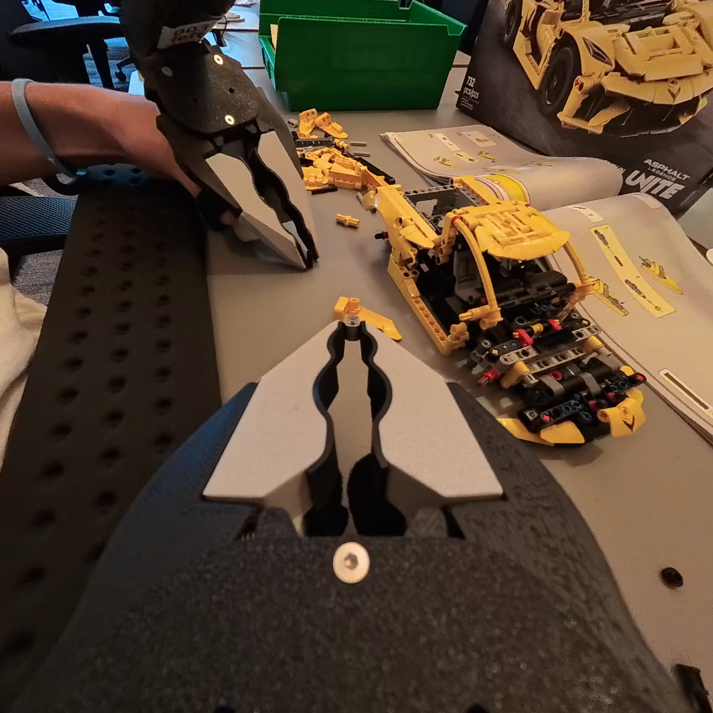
pixel (x=469, y=337) vs pixel (x=670, y=293) closest: pixel (x=469, y=337)
closer one (pixel (x=686, y=443), pixel (x=52, y=149)): pixel (x=686, y=443)
pixel (x=16, y=631) depth from viewpoint: 111 millimetres
depth reading for pixel (x=665, y=456): 190 millimetres
lens-to-pixel (x=568, y=180) distance: 332 millimetres
estimated 3D distance, pixel (x=665, y=456) to pixel (x=469, y=337): 140 millimetres
